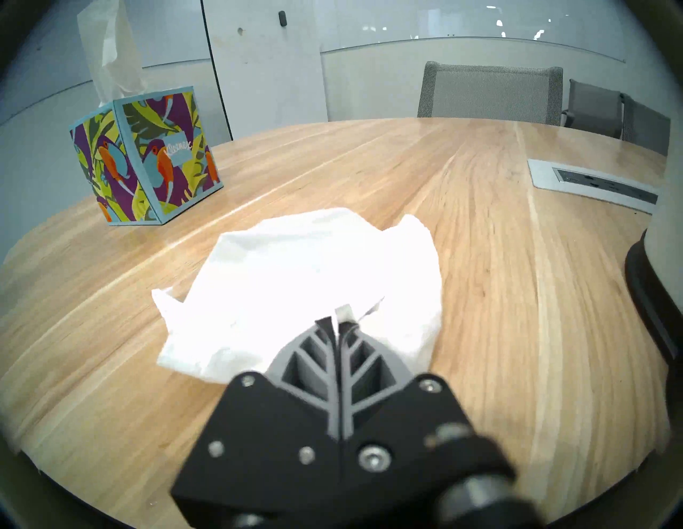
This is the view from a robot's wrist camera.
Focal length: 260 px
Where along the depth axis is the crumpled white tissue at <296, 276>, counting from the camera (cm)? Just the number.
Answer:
15.5
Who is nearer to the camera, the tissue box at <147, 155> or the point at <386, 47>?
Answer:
tissue box at <147, 155>
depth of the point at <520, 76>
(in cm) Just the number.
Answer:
65.7
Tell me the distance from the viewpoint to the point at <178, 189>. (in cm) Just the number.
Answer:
27.1
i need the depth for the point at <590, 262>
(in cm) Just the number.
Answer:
13.8
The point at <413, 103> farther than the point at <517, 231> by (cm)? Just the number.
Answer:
212.7
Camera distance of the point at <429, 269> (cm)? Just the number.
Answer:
13.7
